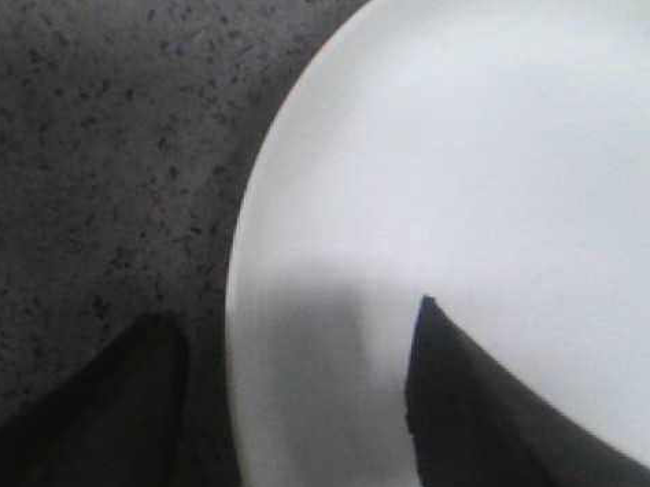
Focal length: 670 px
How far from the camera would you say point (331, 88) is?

151 mm

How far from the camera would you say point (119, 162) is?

142 mm

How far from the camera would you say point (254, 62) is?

157 mm

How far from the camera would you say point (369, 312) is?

158 mm

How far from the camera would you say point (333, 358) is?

152 mm

